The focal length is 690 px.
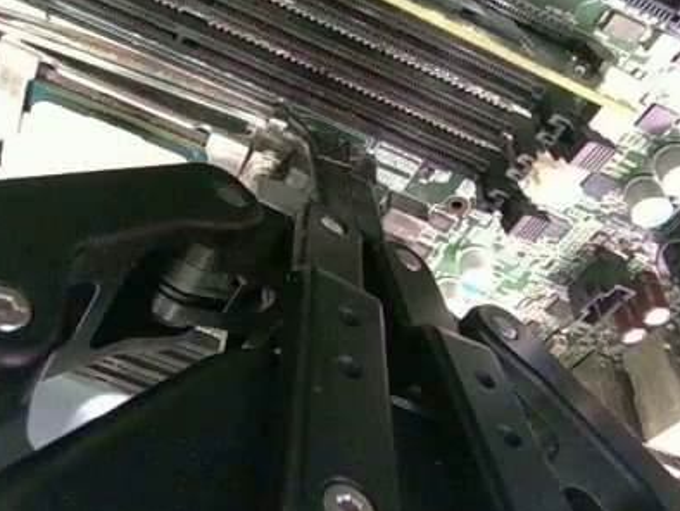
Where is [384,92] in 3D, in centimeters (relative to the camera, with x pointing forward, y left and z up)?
(14.2, -0.9, 3.4)

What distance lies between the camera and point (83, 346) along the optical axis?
9.3 centimetres

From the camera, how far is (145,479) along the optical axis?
0.211ft

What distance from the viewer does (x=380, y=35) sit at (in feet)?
0.434

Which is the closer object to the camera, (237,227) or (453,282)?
(237,227)

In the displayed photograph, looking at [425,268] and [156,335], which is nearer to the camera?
[156,335]

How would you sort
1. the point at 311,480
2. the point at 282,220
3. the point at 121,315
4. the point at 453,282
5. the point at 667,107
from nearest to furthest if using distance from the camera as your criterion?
the point at 311,480 → the point at 121,315 → the point at 282,220 → the point at 667,107 → the point at 453,282

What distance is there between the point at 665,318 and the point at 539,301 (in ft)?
0.096

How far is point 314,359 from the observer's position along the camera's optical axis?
0.081 metres

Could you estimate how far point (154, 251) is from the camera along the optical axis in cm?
10.4

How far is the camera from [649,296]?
168mm

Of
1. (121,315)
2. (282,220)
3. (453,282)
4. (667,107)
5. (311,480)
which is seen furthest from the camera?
(453,282)

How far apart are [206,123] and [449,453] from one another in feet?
0.307

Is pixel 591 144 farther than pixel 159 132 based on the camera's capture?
No

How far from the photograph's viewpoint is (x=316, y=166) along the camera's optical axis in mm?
142

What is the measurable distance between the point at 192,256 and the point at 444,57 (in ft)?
0.215

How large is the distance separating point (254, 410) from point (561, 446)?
5.1 centimetres

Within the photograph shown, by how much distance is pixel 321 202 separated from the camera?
12.9 centimetres

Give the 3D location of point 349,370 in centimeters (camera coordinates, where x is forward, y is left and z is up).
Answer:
(8.5, -0.1, -1.4)

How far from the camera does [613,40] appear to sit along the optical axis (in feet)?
0.438

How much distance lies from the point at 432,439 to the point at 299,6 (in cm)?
8.5

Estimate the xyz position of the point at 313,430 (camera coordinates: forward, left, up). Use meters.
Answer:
(0.071, 0.003, -0.018)

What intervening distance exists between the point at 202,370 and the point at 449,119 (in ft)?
0.282
